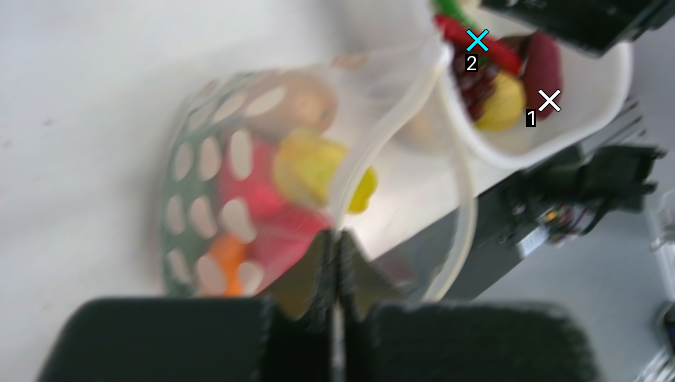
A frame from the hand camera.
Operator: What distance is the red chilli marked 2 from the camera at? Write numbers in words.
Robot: Thirty-nine centimetres
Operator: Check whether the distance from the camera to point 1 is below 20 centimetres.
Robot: Nope
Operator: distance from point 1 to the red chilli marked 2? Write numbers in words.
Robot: Twelve centimetres
